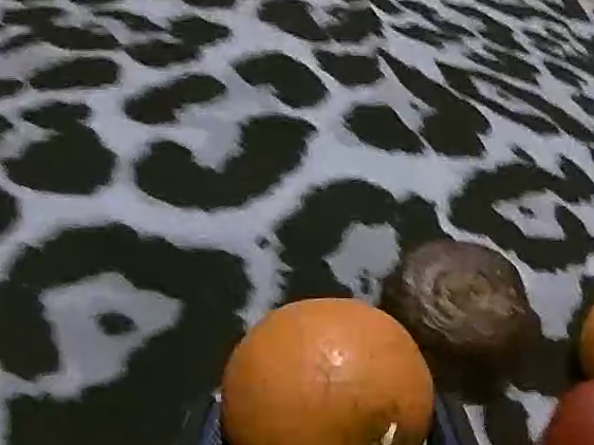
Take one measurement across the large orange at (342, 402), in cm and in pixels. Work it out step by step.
True span ≈ 3.7 cm
Endpoints: (223, 397), (432, 406)
Span in the image = √((432 − 223)² + (406 − 397)²) = 209 px
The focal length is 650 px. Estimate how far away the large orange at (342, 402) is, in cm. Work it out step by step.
Distance from the camera = focal length × true span / span in the image = 650 × 3.7 / 209 = 11.5 cm
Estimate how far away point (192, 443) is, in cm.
9.9
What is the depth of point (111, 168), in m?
0.19
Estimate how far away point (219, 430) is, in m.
0.11
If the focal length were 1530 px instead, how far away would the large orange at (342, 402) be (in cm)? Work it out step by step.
Distance from the camera = focal length × true span / span in the image = 1530 × 3.7 / 209 = 27.1 cm
